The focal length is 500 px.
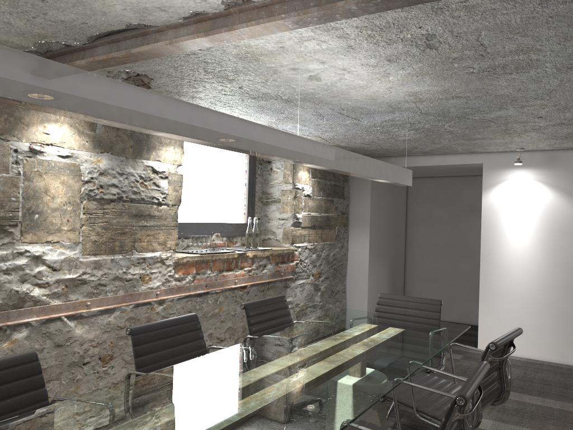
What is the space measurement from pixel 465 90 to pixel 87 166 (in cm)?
229

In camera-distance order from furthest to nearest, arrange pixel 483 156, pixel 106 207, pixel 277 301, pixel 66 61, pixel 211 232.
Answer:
pixel 483 156 → pixel 211 232 → pixel 277 301 → pixel 106 207 → pixel 66 61

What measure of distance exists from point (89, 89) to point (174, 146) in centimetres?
240

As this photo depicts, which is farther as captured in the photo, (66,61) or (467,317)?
(467,317)

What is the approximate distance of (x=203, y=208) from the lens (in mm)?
4499

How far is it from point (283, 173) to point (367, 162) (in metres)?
2.38

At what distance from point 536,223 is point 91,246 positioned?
430 cm

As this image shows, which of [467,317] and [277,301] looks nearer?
[277,301]

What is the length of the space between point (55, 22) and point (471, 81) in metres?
2.06

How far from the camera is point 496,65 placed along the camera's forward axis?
2.40m

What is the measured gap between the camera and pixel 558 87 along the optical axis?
2.76 metres

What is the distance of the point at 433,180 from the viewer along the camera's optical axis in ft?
23.1

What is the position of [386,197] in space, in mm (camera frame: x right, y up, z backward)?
(1326, 225, -6551)

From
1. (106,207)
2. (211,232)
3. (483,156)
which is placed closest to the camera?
(106,207)

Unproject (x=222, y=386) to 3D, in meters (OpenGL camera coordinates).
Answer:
(-0.25, -0.68, -1.96)

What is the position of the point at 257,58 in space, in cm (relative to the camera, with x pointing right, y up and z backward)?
(-14, 76, -242)

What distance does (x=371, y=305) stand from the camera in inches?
244

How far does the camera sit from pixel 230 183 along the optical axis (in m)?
4.82

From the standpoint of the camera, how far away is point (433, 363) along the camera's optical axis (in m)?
3.36

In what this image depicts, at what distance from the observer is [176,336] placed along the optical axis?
8.44ft

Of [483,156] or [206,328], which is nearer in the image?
[206,328]

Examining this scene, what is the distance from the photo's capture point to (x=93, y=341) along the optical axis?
10.1 feet

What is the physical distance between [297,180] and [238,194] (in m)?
0.65
